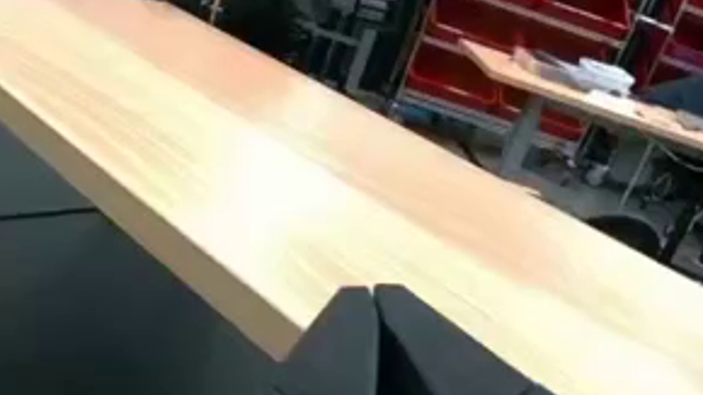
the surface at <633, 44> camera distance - 169.9 inches
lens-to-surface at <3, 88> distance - 10.0 inches
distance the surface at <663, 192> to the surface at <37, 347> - 133.1 inches
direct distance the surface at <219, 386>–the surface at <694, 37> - 174.9 inches
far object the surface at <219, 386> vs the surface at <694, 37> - the surface at <694, 37>
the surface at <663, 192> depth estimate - 134.7 inches
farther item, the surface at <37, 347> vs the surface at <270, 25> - the surface at <270, 25>
